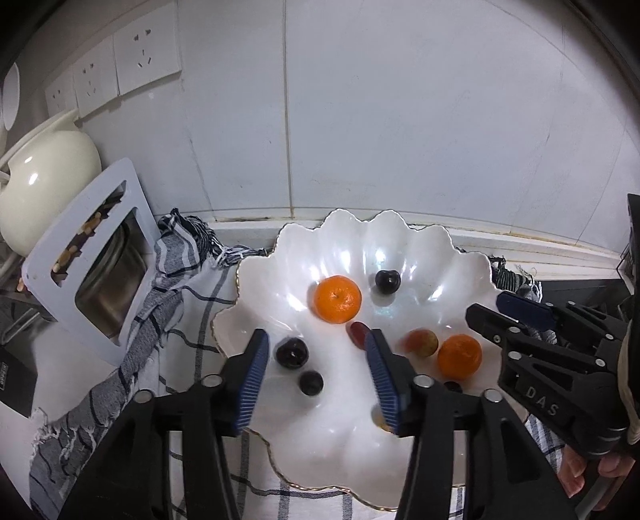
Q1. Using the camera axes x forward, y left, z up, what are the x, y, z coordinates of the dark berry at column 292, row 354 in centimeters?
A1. [20.1, 2.1, -7.1]

